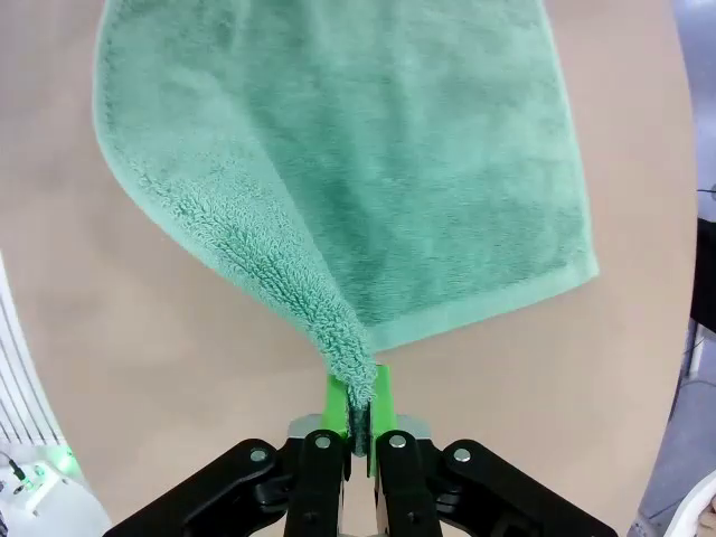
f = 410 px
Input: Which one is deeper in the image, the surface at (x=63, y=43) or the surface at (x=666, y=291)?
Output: the surface at (x=666, y=291)
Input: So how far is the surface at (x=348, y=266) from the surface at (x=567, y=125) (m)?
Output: 0.19m
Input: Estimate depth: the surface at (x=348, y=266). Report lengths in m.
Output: 0.26m
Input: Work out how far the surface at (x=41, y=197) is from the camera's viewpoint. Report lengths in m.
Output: 0.22m
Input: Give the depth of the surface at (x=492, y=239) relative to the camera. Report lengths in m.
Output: 0.26m
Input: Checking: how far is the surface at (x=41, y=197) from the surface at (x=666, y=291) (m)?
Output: 0.52m
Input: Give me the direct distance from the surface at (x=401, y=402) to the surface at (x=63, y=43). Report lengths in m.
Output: 0.37m
